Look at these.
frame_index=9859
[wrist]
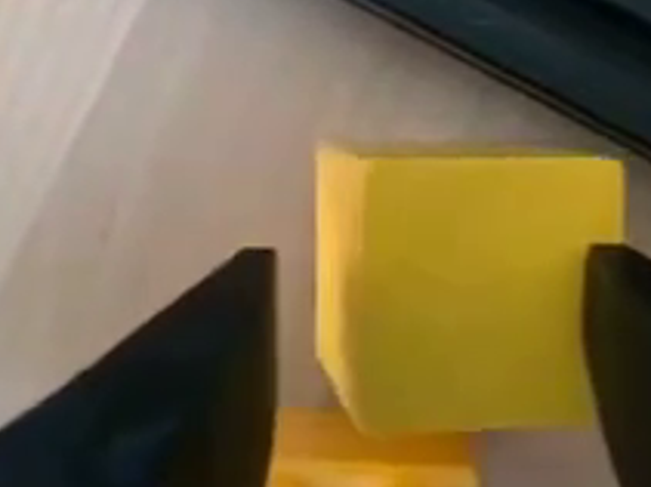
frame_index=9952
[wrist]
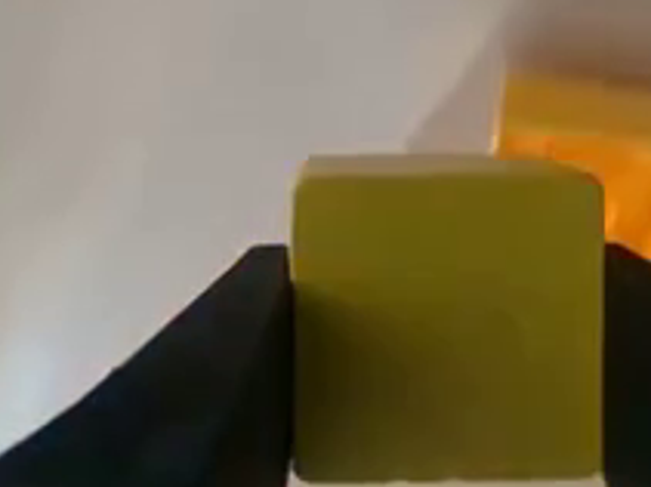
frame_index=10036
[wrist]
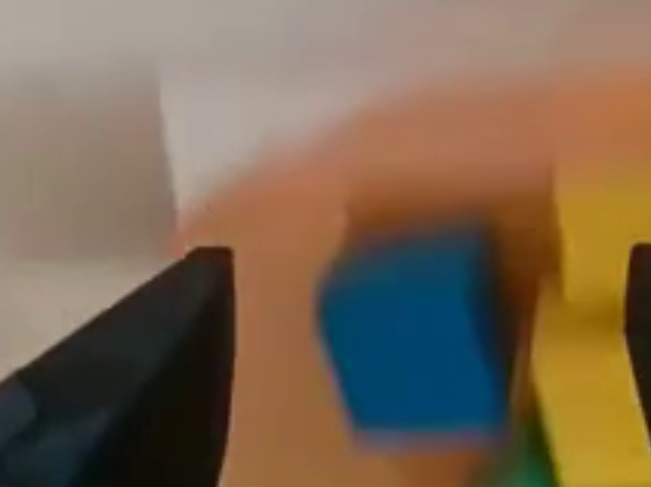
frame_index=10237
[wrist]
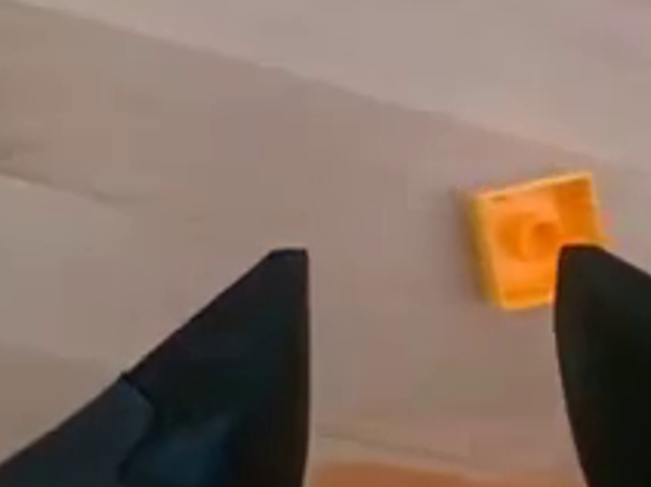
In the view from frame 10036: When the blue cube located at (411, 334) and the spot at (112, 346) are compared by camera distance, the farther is the blue cube located at (411, 334).
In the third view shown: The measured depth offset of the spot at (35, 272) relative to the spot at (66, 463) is 18 cm.
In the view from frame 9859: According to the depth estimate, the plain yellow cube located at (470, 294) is 10 cm from the camera.
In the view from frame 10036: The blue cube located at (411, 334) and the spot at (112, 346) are 10 cm apart.
